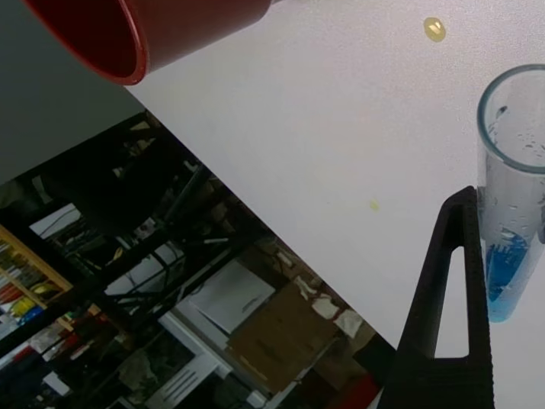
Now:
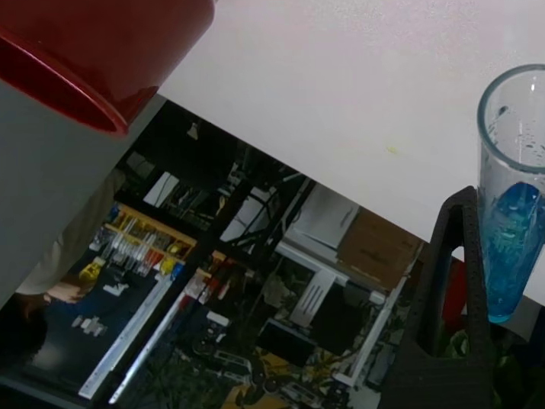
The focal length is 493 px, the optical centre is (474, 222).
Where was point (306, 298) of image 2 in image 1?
[173, 383]
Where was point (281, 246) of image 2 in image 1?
[167, 317]
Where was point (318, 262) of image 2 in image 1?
[204, 345]
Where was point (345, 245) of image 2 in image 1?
[241, 332]
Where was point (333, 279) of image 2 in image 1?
[213, 368]
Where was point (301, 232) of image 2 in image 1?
[196, 307]
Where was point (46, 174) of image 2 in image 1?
out of view
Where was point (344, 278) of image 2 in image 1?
[226, 369]
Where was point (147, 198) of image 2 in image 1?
[34, 226]
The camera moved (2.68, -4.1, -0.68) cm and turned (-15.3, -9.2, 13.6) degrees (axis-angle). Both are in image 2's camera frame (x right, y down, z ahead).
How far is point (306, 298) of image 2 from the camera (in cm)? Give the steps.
In image 1: (173, 383)
Lens distortion: small
Corrected for the turn = (173, 383) rotated by (15.3, 9.2, -13.6) degrees = (311, 289)
Shift in y = 289 - 298 = -9 px, too small to triangulate
Depth by eye ≈ 280.7 cm
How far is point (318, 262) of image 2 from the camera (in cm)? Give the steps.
In image 1: (204, 345)
Lens distortion: small
Corrected for the turn = (204, 345) rotated by (15.3, 9.2, -13.6) degrees = (325, 253)
Shift in y = 253 - 262 = -9 px, too small to triangulate
Depth by eye ≈ 270.6 cm
